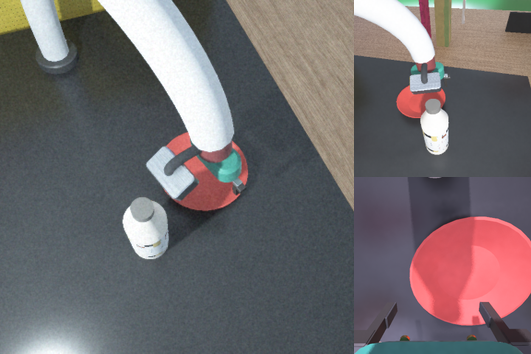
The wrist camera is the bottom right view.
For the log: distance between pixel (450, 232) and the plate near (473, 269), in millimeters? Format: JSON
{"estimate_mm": 66}
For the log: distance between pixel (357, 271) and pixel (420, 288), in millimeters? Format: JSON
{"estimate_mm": 107}
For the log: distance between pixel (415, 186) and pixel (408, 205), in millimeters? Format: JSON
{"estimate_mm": 21}
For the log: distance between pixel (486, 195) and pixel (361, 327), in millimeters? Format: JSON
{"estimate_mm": 322}
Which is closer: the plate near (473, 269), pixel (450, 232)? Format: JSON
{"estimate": "pixel (450, 232)"}
